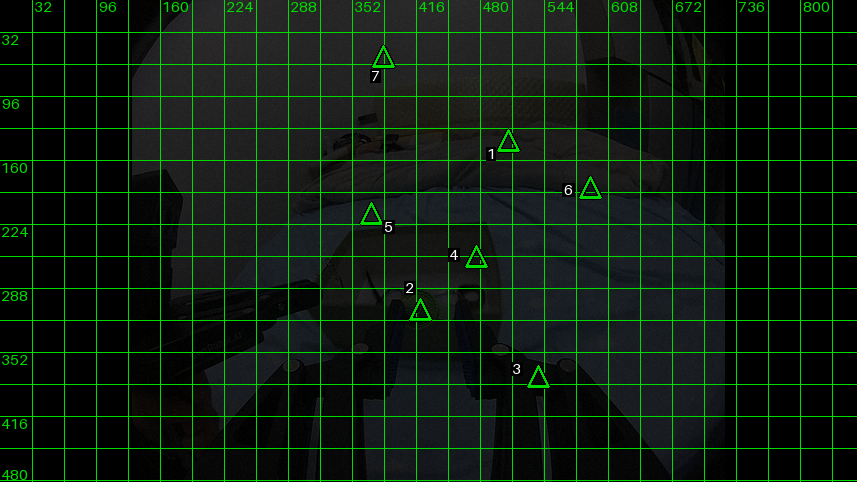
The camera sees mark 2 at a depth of 0.121 m.
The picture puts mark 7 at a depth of 1.368 m.
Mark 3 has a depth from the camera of 0.062 m.
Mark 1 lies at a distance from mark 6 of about 0.631 m.
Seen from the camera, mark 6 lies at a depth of 0.615 m.
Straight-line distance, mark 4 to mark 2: 0.286 m.
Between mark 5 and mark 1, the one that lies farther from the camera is mark 1.
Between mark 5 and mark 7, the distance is 1.640 m.
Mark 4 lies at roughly 0.391 m from the camera.
